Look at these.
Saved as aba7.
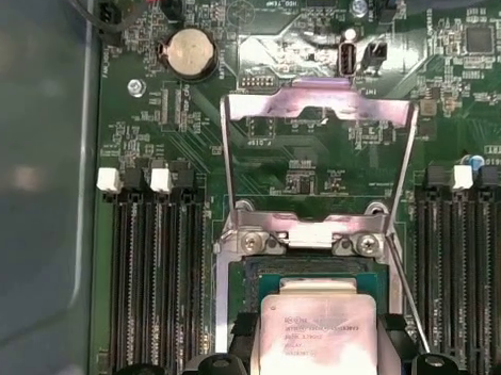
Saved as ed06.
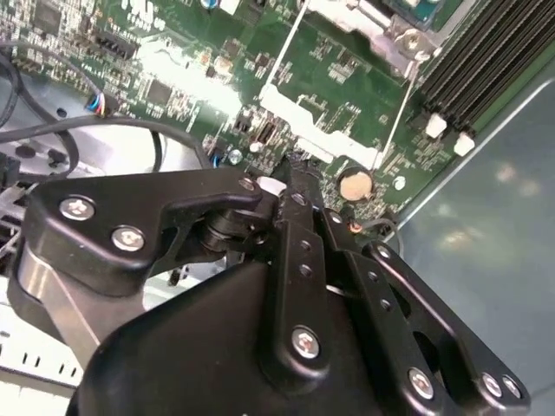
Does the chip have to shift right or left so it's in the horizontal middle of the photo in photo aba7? left
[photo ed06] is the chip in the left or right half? left
